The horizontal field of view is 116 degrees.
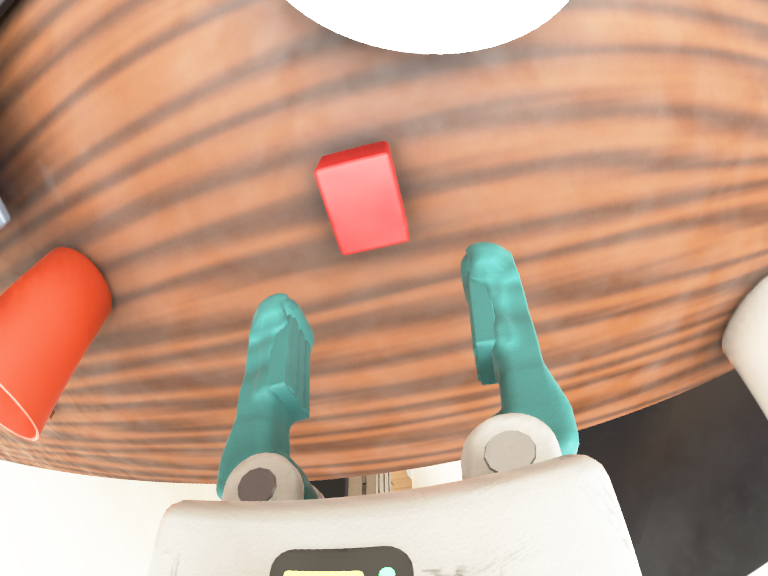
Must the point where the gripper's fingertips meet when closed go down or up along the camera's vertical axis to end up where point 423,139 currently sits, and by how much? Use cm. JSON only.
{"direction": "up", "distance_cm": 6.7}

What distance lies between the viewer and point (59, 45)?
0.358 feet

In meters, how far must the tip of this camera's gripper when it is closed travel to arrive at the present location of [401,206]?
0.04

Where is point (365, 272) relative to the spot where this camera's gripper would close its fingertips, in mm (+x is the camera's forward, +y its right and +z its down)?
(68, -9, -11)

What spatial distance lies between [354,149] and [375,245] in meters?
0.04

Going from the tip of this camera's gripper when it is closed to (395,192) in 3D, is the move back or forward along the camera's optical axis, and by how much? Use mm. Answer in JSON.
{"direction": "forward", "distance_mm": 21}

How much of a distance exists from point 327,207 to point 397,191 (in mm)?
28

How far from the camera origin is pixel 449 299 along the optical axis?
0.20 meters

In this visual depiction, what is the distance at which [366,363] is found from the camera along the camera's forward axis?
230 millimetres

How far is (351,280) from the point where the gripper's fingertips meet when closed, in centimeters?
7.3

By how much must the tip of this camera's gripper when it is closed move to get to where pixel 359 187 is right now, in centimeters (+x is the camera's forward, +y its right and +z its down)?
(1.9, -0.9, -4.2)

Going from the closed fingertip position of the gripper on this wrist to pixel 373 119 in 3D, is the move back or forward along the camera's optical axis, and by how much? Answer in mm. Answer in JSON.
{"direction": "forward", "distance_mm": 24}

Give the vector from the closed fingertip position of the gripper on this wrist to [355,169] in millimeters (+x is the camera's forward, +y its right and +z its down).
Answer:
(15, -10, -48)

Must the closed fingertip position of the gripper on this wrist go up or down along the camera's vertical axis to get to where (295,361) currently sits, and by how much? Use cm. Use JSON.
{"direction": "down", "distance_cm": 1.7}

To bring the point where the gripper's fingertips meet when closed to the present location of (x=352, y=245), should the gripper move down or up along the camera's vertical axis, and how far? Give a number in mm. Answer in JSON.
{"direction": "up", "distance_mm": 21}

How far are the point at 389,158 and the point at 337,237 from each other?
0.130 feet

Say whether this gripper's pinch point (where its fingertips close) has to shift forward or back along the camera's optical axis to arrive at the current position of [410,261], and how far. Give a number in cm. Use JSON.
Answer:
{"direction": "forward", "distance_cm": 6.5}

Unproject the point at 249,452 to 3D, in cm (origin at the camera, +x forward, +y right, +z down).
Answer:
(7.7, -3.1, 3.7)

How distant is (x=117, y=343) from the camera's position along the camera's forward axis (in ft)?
0.73

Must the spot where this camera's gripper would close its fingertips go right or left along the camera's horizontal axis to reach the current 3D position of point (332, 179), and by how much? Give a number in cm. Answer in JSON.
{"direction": "left", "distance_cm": 1.9}
